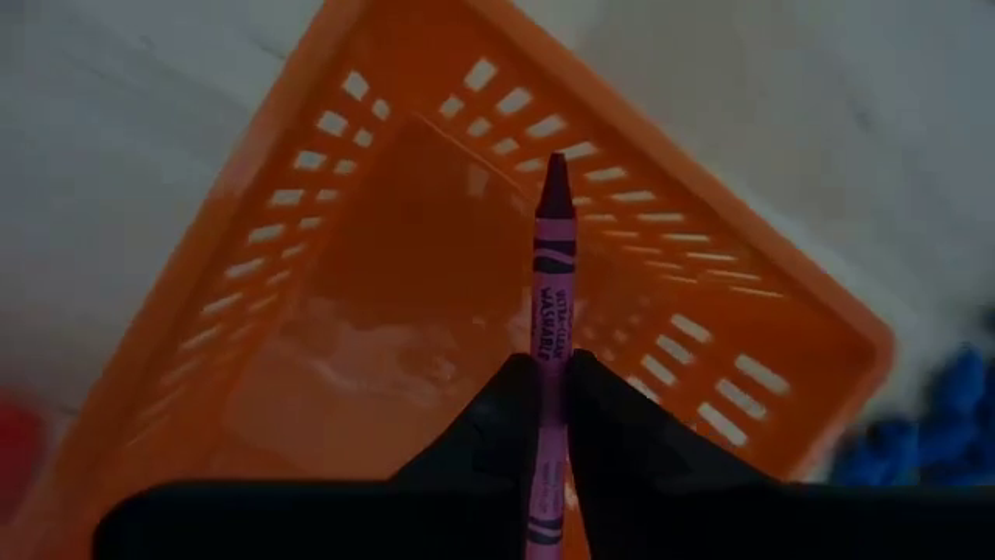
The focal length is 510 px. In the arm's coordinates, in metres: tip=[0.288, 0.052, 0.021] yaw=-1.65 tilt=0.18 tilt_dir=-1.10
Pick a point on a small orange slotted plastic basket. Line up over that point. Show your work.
Small orange slotted plastic basket: pixel (330, 324)
Spot straight below the gripper: (526, 322)
Gap right in the picture ≈ -0.051 m
Gap up in the picture ≈ 0.003 m
Picture right, in the arm's axes = (cos(yaw), sin(yaw)) = (cos(-1.65), sin(-1.65)) = (-0.079, -0.997)
Picture up, in the arm's axes = (-sin(yaw), cos(yaw)) = (0.997, -0.079)
Move = gap right × picture right + gap up × picture up = -0.051 × (-0.079, -0.997) + 0.003 × (0.997, -0.079) = (0.007, 0.051) m
New position = tip + move = (0.288, 0.052) + (0.007, 0.051) = (0.295, 0.103) m
Length of the move = √(0.007² + 0.051²) = 0.051 m
Lined up already (within 0.02 m)? 0.051 ≥ 0.02, so no
